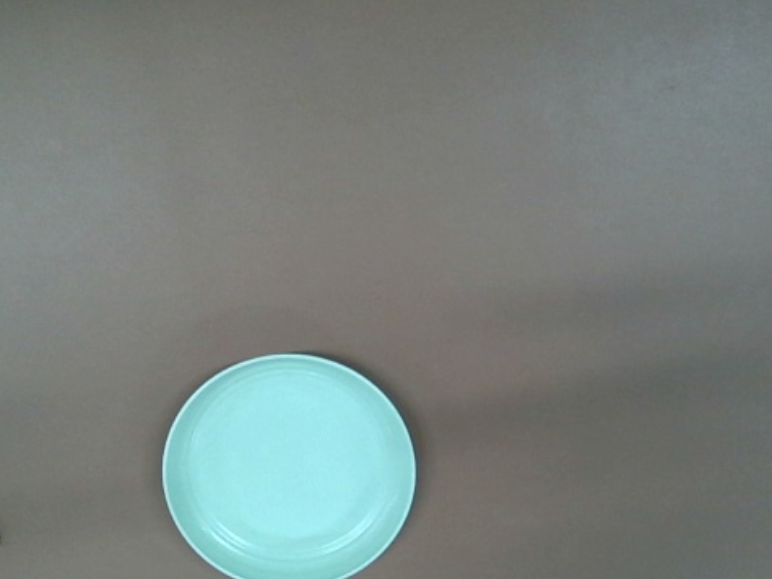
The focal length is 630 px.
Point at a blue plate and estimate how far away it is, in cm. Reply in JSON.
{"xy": [290, 459], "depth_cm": 51.2}
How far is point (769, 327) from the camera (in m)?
0.49
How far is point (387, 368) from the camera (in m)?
0.50
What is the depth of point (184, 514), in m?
0.51
